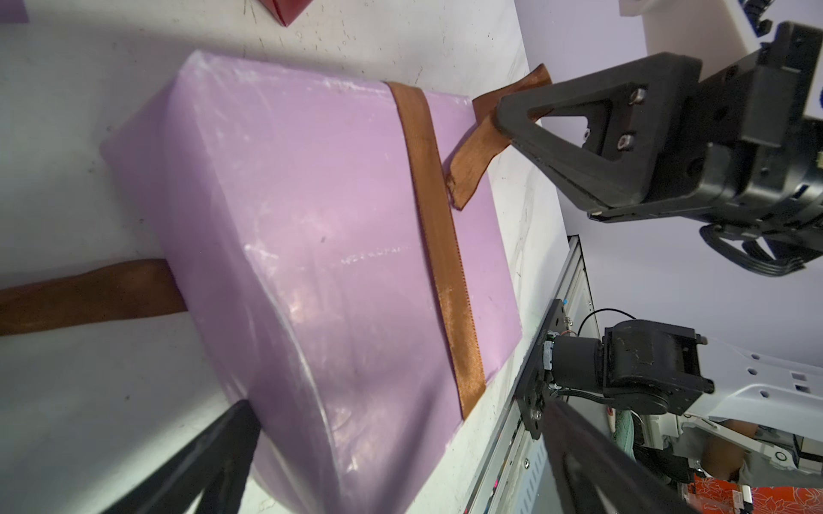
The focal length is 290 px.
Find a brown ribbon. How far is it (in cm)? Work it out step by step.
Location: (409, 99)
Endpoints: (405, 85), (477, 401)
Apparent span = sqrt((477 - 405)^2 + (401 - 85)^2) = 324 px
Physical span: about 13.4 cm
Depth = focal length * physical span / apparent span = 290 * 13.4 / 324 = 12.0 cm
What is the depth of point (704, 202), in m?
0.118
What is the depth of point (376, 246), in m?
0.093
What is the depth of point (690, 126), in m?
0.137
